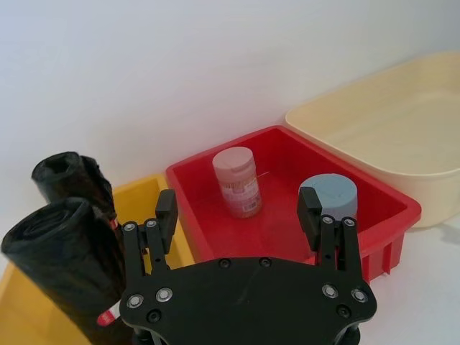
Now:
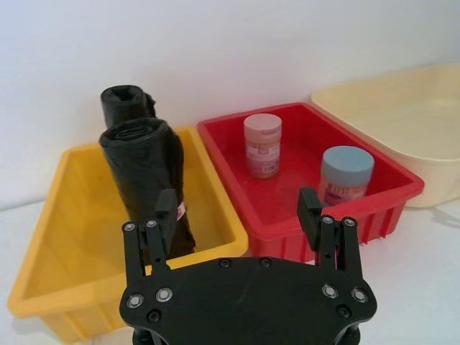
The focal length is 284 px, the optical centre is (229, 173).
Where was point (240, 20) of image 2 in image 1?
[190, 54]
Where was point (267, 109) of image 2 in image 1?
[239, 140]
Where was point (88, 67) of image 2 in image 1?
[30, 134]
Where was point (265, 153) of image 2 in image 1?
[241, 191]
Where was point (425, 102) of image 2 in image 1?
[410, 99]
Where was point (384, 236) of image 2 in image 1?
[388, 272]
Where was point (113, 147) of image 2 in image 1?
[17, 252]
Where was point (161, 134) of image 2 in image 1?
[77, 220]
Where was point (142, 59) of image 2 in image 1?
[89, 115]
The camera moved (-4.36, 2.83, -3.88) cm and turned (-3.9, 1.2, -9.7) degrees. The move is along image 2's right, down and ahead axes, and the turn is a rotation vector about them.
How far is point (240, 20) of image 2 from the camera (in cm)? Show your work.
Match in image 1: (190, 54)
Lens distortion: small
With the camera's turn undone = (190, 54) rotated by (3.9, -1.2, 9.7) degrees = (206, 25)
Parallax in x = 206 - 240 = -34 px
Pixels from centre = 206 - 229 = -23 px
Depth = (focal length * move right - pixels from centre * move ahead) / parallax = (284 * (-4.36) - (-23) * (-3.88)) / (-34) = (-1238.24 - 89.24) / (-34) = -1327.48 / (-34) = 39.0 cm
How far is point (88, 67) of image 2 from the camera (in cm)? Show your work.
Match in image 1: (30, 134)
Lens distortion: small
With the camera's turn undone = (30, 134) rotated by (3.9, -1.2, 9.7) degrees = (29, 79)
Parallax in x = 29 - 88 = -59 px
Pixels from centre = 29 - 229 = -200 px
Depth = (focal length * move right - pixels from centre * move ahead) / parallax = (284 * (-4.36) - (-200) * (-3.88)) / (-59) = (-1238.24 - 776) / (-59) = -2014.24 / (-59) = 34.1 cm
